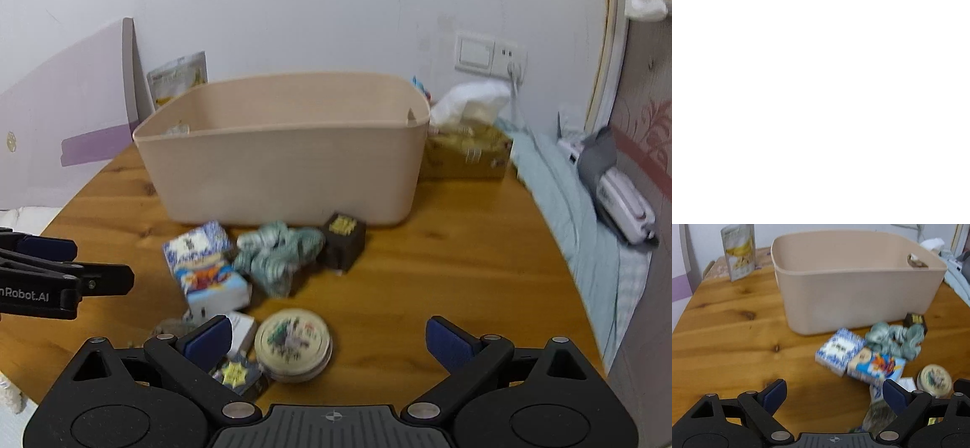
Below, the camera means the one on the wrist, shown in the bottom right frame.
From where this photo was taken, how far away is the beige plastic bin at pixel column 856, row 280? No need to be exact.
Approx. 22 centimetres.
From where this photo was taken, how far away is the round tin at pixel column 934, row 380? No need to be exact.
Approx. 22 centimetres.
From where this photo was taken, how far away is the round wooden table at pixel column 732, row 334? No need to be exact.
Approx. 29 centimetres.
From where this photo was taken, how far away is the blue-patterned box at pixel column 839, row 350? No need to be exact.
Approx. 25 centimetres.
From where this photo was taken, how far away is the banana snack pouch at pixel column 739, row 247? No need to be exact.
Approx. 38 centimetres.
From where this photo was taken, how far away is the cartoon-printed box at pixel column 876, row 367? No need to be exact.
Approx. 22 centimetres.
